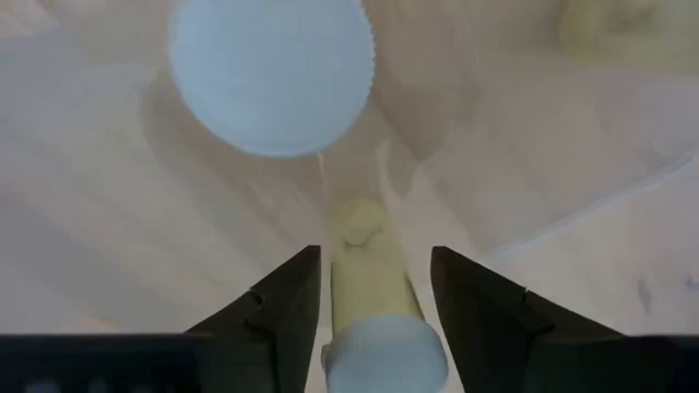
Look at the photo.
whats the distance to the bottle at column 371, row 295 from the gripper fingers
19 millimetres
